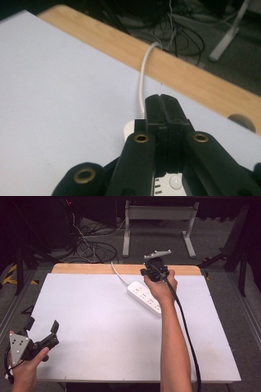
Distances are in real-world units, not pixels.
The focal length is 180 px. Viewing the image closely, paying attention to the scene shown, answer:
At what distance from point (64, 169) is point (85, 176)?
206 mm

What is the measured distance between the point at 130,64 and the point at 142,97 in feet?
0.321

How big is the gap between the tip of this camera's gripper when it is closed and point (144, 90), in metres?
0.203

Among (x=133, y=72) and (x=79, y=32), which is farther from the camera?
(x=79, y=32)

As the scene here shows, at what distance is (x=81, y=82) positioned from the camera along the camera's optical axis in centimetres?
32.3

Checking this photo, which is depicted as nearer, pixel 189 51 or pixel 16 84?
pixel 16 84

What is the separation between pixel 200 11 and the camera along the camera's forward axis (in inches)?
68.64

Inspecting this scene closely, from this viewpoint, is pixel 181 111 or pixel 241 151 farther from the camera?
pixel 241 151

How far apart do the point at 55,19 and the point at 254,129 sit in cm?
51.2

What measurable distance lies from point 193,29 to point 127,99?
1513 mm

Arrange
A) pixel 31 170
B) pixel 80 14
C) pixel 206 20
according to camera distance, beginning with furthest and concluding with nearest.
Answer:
pixel 206 20 → pixel 80 14 → pixel 31 170

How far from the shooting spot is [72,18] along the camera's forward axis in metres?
0.471

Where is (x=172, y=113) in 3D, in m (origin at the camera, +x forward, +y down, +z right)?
(0.083, 0.008, 0.020)

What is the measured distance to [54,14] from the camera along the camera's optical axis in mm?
480

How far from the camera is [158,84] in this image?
0.320 metres

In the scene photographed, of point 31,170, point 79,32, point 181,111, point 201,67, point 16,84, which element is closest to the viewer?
point 181,111

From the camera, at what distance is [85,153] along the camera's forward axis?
25.0 cm

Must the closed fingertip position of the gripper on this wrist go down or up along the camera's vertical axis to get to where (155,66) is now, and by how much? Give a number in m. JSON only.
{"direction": "up", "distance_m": 0.075}

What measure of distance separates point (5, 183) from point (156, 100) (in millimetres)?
239

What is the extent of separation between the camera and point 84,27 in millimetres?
448

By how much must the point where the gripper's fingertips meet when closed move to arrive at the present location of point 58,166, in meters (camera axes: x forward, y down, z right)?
(0.128, 0.083, -0.111)

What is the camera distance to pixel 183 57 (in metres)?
1.338

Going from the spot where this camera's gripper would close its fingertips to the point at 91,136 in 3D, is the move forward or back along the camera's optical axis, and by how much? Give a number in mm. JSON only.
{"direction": "forward", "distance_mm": 153}

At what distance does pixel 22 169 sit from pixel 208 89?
0.330 m

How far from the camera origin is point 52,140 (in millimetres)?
261

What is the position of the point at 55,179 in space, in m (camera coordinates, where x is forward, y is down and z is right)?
(0.231, 0.105, -0.096)

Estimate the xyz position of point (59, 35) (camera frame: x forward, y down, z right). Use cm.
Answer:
(40.0, -13.9, -15.8)
